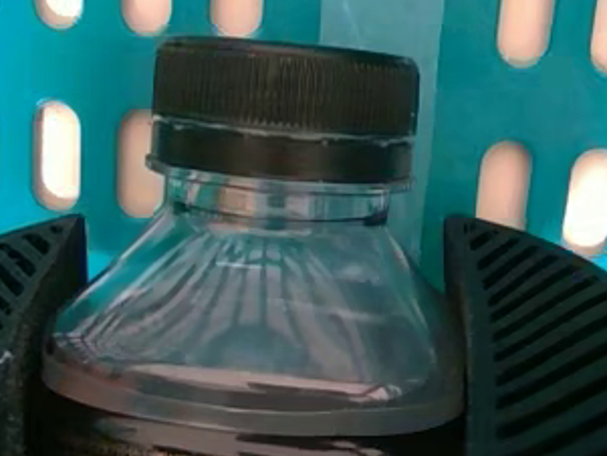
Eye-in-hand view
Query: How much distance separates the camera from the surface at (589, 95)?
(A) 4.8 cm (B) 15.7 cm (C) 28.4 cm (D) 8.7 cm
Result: B
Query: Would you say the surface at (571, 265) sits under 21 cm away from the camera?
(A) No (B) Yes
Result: B
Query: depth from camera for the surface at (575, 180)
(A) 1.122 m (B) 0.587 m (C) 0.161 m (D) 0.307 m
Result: C
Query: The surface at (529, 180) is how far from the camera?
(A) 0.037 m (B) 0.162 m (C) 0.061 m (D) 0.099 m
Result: B
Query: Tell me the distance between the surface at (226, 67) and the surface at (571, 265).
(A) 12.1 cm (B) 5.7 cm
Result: B
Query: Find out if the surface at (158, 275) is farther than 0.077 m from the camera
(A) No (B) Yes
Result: B
